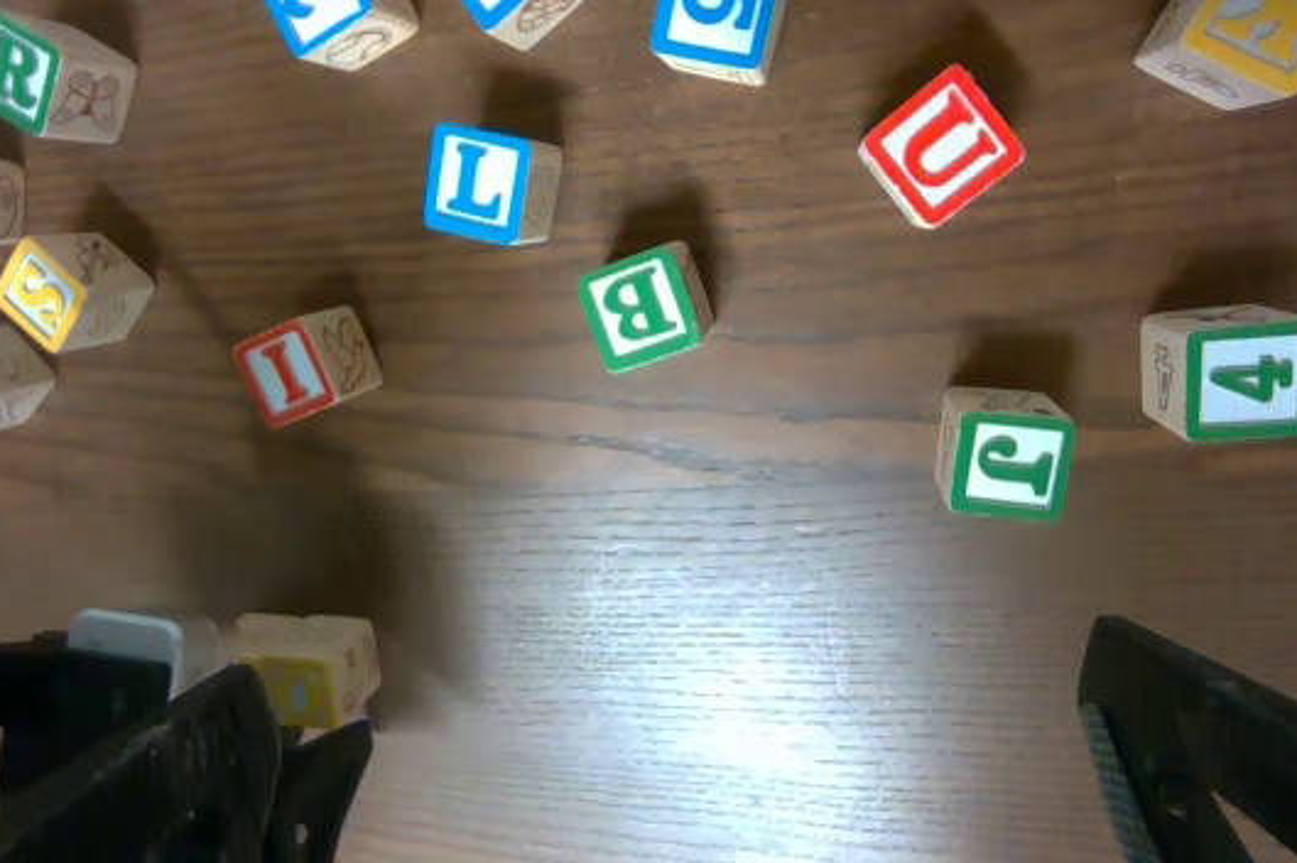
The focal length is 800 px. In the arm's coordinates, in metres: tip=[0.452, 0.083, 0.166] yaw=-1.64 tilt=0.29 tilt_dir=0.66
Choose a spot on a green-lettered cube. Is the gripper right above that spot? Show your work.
Green-lettered cube: pixel (1232, 359)
Where the gripper would land: (757, 416)
Error right in the image ≈ 0.121 m
Error up in the image ≈ 0.026 m
Image right, in the arm's axes = (cos(yaw), sin(yaw)) = (cos(-1.64), sin(-1.64)) = (-0.069, -0.998)
Image up, in the arm's axes = (-sin(yaw), cos(yaw)) = (0.998, -0.069)
Move = error right × image right + error up × image up = 0.121 × (-0.069, -0.998) + 0.026 × (0.998, -0.069) = (0.018, -0.123) m
Target = tip + move = (0.452, 0.083) + (0.018, -0.123) = (0.470, -0.040) m
Length of the move = √(0.018² + (-0.123)²) = 0.124 m
Lined up (within 0.02 m)? 0.124 ≥ 0.02, so no
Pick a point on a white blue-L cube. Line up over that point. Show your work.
White blue-L cube: pixel (491, 202)
Where the gripper would land: (757, 416)
Error right in the image ≈ -0.076 m
Error up in the image ≈ 0.067 m
Image right, in the arm's axes = (cos(yaw), sin(yaw)) = (cos(-1.64), sin(-1.64)) = (-0.069, -0.998)
Image up, in the arm's axes = (-sin(yaw), cos(yaw)) = (0.998, -0.069)
Move = error right × image right + error up × image up = -0.076 × (-0.069, -0.998) + 0.067 × (0.998, -0.069) = (0.072, 0.071) m
Target = tip + move = (0.452, 0.083) + (0.072, 0.071) = (0.524, 0.154) m
Length of the move = √(0.072² + 0.071²) = 0.101 m
Lined up before moving (within 0.02 m)? 0.101 ≥ 0.02, so no
